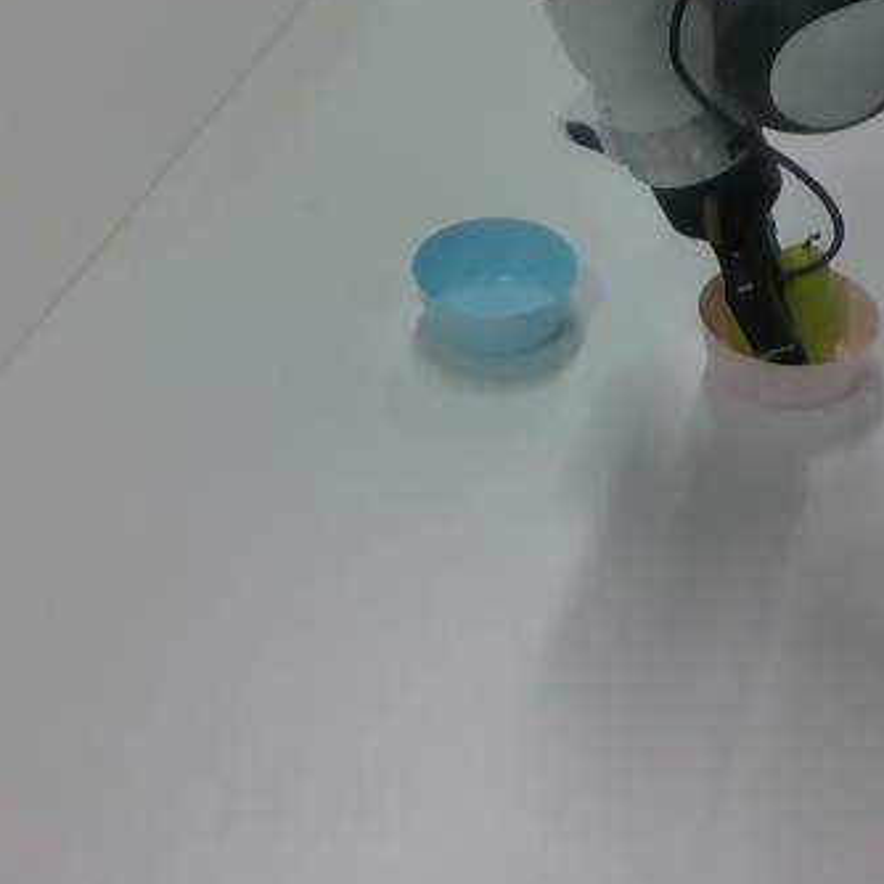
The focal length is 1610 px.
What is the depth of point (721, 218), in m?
0.961
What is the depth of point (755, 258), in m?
0.978
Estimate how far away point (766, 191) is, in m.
0.963
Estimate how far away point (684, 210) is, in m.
0.965
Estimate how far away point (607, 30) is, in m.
0.867
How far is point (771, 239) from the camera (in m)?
0.994
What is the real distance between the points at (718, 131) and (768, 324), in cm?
13.5
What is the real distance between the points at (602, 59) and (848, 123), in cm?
14.2
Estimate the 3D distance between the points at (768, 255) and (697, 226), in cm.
5.8
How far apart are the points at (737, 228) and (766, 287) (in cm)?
3.9
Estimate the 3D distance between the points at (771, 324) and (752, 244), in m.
0.049
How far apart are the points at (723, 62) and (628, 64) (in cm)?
8.0
